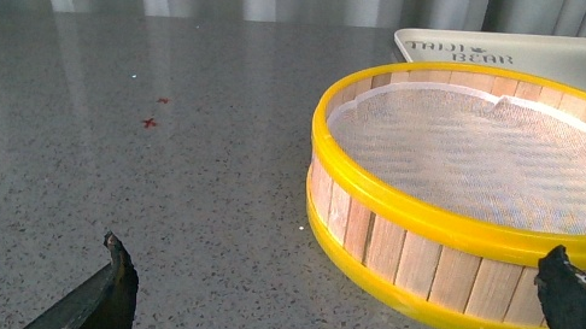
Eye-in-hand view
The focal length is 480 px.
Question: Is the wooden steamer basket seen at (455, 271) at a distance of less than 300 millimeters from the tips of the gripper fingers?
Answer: Yes

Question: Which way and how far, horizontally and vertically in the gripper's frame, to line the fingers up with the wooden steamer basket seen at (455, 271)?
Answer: Right 67 millimeters, down 80 millimeters

